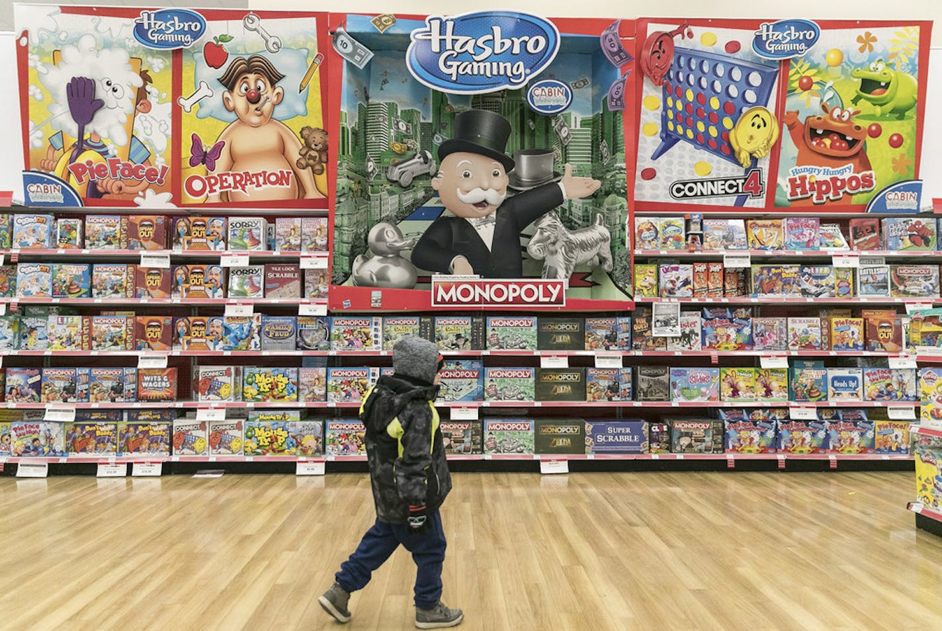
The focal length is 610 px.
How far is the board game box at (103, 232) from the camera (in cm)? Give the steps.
Edge pixels: (84, 232), (121, 232)
Real span ≈ 31.0 cm
Apparent span = 121 - 84 = 37 px
Distance = focal length × real span / apparent span = 610 × 31.0 / 37 = 511.1 cm
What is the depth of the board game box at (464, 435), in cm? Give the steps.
Edge pixels: (442, 436), (482, 436)
Real span ≈ 32.7 cm
Apparent span = 482 - 442 = 40 px
Distance = focal length × real span / apparent span = 610 × 32.7 / 40 = 498.7 cm
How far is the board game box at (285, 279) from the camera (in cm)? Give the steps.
Edge pixels: (263, 280), (302, 280)
Real span ≈ 32.0 cm
Apparent span = 302 - 263 = 39 px
Distance = focal length × real span / apparent span = 610 × 32.0 / 39 = 500.5 cm
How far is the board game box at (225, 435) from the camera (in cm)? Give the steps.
Edge pixels: (225, 419), (225, 455)
Real span ≈ 29.2 cm
Apparent span = 455 - 419 = 36 px
Distance = focal length × real span / apparent span = 610 × 29.2 / 36 = 494.8 cm
